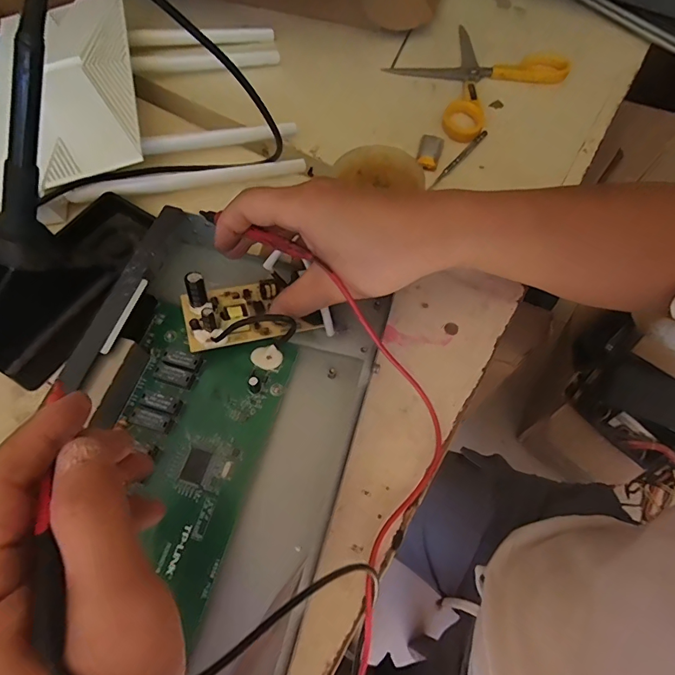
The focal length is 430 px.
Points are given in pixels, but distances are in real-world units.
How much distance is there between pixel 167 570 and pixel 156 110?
0.40m

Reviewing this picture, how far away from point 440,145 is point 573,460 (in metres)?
0.77

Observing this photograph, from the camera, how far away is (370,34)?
1.560 ft

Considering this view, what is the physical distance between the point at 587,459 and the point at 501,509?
0.48 m

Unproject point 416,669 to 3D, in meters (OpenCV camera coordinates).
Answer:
(0.091, 0.382, 0.495)

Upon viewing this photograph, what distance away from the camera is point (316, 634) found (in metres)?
0.24

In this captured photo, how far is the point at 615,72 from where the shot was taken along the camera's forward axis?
1.545 feet

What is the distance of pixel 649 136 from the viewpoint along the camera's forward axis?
74.4 centimetres

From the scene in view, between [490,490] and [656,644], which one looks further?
[490,490]

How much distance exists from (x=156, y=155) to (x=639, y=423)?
85.0 cm

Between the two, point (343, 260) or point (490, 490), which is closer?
point (343, 260)

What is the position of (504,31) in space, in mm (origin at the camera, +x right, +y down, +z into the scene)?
(201, -369, 518)

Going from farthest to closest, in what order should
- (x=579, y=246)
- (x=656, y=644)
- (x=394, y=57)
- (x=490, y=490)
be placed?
(x=490, y=490) → (x=394, y=57) → (x=579, y=246) → (x=656, y=644)

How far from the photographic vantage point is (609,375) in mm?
799

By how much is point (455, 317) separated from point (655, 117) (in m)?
0.67

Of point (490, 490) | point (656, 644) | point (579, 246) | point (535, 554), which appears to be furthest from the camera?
point (490, 490)

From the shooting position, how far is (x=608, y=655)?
0.24m

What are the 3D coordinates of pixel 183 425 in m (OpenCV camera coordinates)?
(-0.099, 0.057, 0.276)

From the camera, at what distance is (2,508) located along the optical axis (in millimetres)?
133

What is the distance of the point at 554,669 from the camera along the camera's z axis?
274 millimetres

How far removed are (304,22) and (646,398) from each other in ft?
2.57

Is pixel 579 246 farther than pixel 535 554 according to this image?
No

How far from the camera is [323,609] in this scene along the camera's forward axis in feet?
0.79
